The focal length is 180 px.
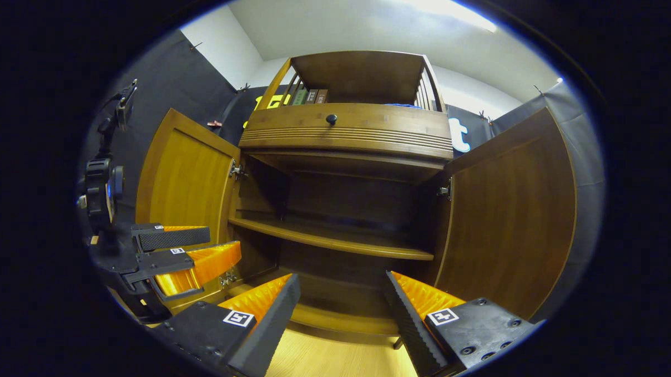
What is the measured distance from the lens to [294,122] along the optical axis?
425 mm

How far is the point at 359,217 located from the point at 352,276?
278mm

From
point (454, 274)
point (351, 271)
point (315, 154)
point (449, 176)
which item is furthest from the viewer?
point (351, 271)

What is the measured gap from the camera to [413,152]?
345mm

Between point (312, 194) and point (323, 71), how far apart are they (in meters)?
0.638

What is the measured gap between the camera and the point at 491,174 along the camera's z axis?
0.600 feet

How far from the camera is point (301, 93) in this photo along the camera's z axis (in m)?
0.695

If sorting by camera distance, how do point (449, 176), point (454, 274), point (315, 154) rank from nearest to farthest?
point (454, 274), point (449, 176), point (315, 154)

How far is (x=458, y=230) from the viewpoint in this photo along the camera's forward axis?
0.260m

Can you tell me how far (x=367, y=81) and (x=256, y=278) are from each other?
1045 mm

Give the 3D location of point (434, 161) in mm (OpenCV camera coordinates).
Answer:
(219, -71, 346)

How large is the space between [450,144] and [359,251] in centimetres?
33.4

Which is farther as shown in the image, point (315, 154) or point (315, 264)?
point (315, 264)

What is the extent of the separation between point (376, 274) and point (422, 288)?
0.609m

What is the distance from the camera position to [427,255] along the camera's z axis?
32.4 cm

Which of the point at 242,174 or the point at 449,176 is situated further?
the point at 242,174

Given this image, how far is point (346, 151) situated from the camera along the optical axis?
1.283 feet

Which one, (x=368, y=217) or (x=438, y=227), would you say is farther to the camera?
(x=368, y=217)

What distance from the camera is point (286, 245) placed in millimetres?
697

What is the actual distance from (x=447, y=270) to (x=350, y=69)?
864 mm

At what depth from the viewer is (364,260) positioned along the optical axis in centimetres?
63.4

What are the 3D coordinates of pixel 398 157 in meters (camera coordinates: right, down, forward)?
(0.138, -0.079, 0.366)

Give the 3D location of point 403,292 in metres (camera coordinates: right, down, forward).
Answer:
(0.047, 0.082, 0.097)
